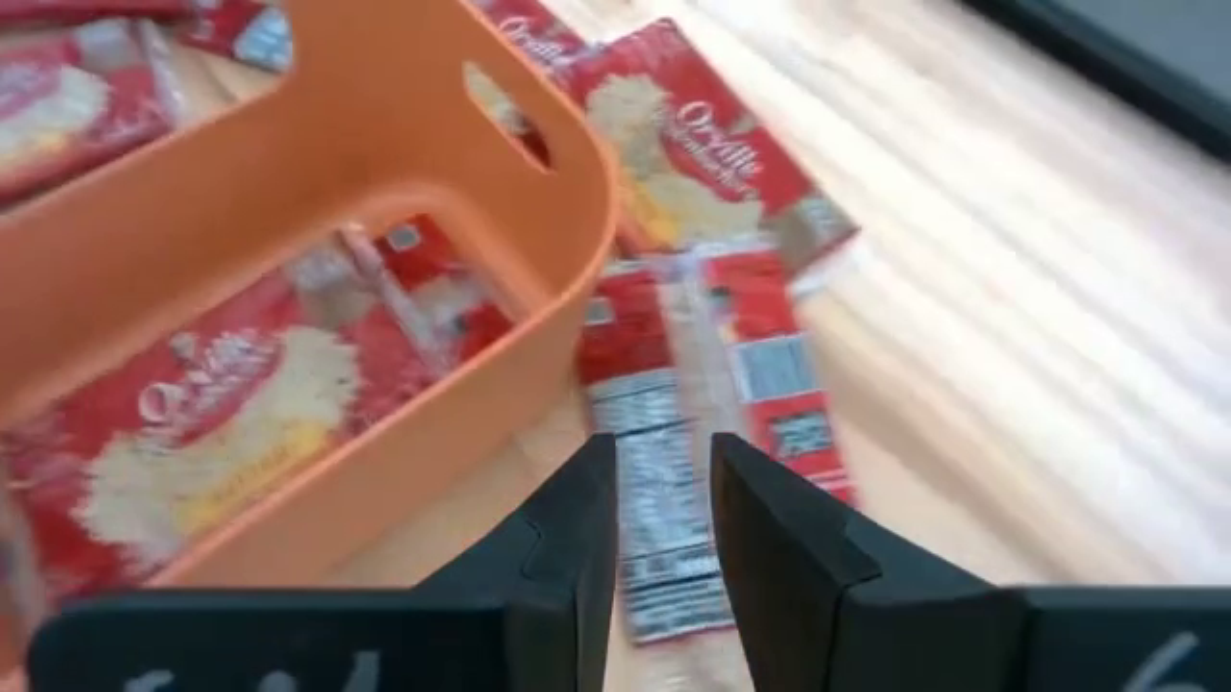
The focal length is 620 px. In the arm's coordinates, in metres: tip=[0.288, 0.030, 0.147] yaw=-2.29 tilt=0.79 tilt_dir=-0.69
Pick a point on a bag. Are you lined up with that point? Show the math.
Bag: at (662, 416)
Spot straight below the gripper: (646, 557)
Gap right in the image ≈ 0.008 m
Gap up in the image ≈ 0.059 m
Image right, in the arm's axes = (cos(yaw), sin(yaw)) = (cos(-2.29), sin(-2.29)) = (-0.659, -0.752)
Image up, in the arm's axes = (-sin(yaw), cos(yaw)) = (0.752, -0.659)
Move = gap right · image right + gap up · image up = 0.008 · (-0.659, -0.752) + 0.059 · (0.752, -0.659) = (0.039, -0.045) m
Goal = tip + move = (0.288, 0.030) + (0.039, -0.045) = (0.327, -0.015) m
Distance to move = √(0.039² + (-0.045)²) = 0.060 m
Lined up (within 0.02 m)? 0.060 ≥ 0.02, so no
